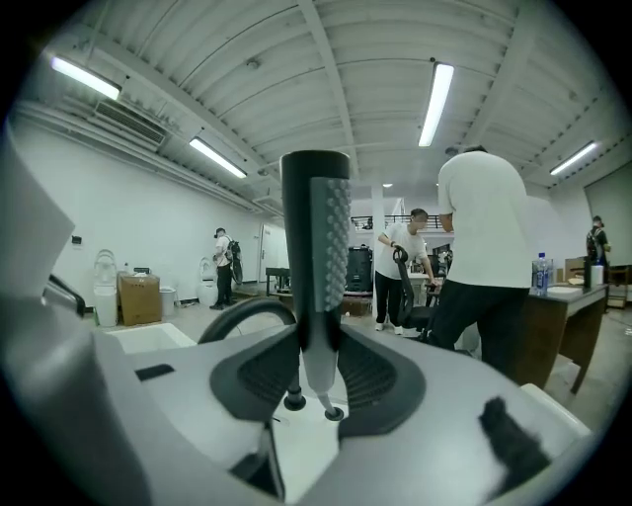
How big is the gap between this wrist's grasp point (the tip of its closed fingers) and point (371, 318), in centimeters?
279.5

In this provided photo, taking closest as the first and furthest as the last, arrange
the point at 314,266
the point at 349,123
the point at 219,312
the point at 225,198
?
the point at 314,266 → the point at 349,123 → the point at 219,312 → the point at 225,198

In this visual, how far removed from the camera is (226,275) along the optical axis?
2.75 meters

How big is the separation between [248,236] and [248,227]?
0.29 m

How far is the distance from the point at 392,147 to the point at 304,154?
2.99m

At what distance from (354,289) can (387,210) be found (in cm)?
706.5

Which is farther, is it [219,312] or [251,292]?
[251,292]

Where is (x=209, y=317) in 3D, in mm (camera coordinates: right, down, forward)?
(-1906, 1131, 2128)

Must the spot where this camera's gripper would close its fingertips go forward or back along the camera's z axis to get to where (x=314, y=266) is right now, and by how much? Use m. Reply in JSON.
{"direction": "back", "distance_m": 0.037}

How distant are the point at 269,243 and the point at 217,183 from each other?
277.3cm

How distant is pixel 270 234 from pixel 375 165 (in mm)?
4289

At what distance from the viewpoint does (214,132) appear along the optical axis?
157.7 cm

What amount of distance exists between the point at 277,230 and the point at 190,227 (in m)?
3.48

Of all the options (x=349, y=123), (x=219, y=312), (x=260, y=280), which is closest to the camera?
(x=349, y=123)

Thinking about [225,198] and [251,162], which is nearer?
[251,162]

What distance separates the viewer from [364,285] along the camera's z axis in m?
3.00

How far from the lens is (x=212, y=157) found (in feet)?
6.18

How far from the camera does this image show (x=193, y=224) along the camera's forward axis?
9.079ft

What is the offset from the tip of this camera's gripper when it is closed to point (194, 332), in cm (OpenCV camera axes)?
(-170.2, 103.6, 142.3)

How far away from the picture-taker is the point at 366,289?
2989 millimetres

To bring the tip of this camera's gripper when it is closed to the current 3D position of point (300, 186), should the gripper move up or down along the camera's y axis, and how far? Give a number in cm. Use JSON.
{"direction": "up", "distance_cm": 8.1}

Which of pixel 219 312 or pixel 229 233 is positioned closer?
pixel 219 312

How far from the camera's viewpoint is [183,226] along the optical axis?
8.374ft

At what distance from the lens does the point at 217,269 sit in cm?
268.1

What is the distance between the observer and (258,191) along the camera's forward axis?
3783 mm

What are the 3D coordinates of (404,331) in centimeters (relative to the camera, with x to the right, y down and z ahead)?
(121.9, 114.5, 185.1)

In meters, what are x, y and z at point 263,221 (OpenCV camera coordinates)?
(-2.041, -1.098, 5.129)
